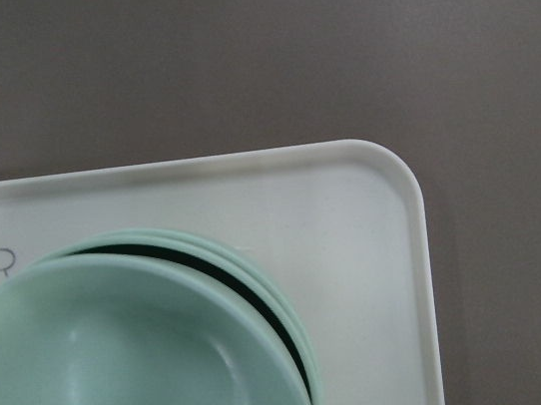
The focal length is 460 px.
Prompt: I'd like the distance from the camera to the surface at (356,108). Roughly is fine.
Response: around 233 millimetres

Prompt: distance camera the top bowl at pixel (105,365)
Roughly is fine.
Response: around 207 millimetres

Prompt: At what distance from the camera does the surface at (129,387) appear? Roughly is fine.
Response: around 207 millimetres

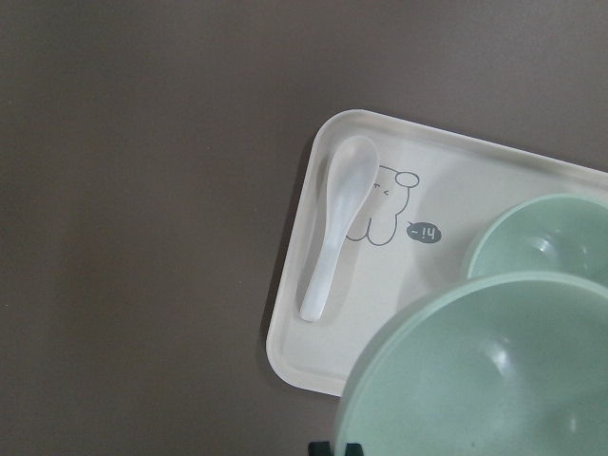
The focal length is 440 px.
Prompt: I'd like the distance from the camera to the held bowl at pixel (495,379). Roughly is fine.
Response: around 200 millimetres

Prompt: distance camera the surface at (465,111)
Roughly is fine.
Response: around 352 millimetres

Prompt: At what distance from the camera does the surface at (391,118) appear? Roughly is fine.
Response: around 339 millimetres

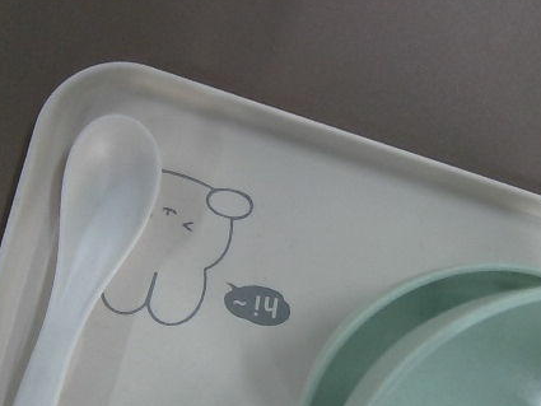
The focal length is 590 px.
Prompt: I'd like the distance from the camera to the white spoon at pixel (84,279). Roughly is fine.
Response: around 229 millimetres

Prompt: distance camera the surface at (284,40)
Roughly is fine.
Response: around 248 millimetres

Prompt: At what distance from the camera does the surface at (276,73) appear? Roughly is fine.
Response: around 248 millimetres

